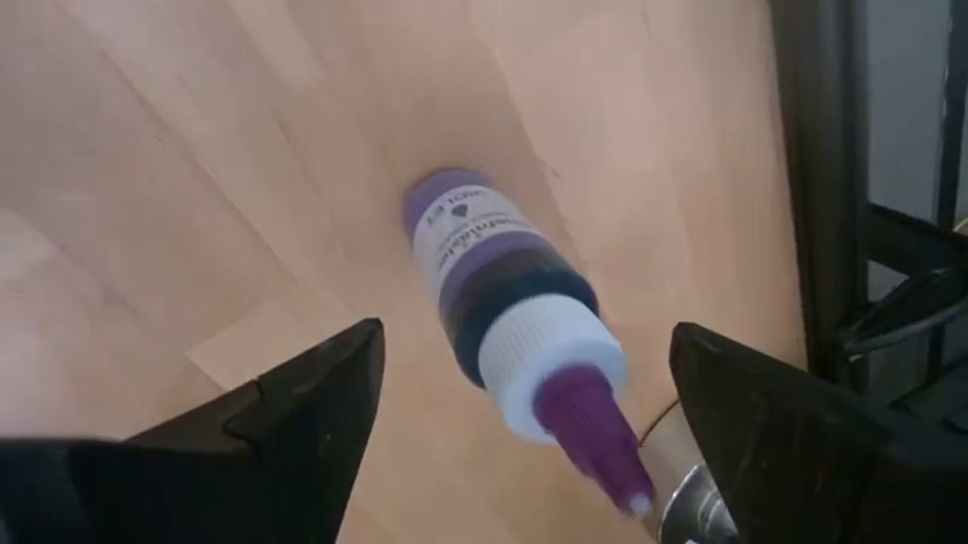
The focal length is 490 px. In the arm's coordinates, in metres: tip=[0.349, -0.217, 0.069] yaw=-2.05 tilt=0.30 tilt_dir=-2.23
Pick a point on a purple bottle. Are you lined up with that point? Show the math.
Purple bottle: pixel (539, 354)
Spot straight below the gripper: (532, 356)
Gap right in the picture ~ -0.005 m
Gap up in the picture ~ 0.012 m
Picture right, in the arm's axes = (cos(yaw), sin(yaw)) = (cos(-2.05), sin(-2.05)) = (-0.461, -0.887)
Picture up, in the arm's axes = (-sin(yaw), cos(yaw)) = (0.887, -0.461)
Move = gap right * picture right + gap up * picture up = -0.005 * (-0.461, -0.887) + 0.012 * (0.887, -0.461) = (0.013, -0.001) m
New position = tip + move = (0.349, -0.217) + (0.013, -0.001) = (0.362, -0.218) m
Length of the move = sqrt(0.013**2 + (-0.001)**2) = 0.013 m
Lined up (within 0.02 m)? 0.013 < 0.02, so yes
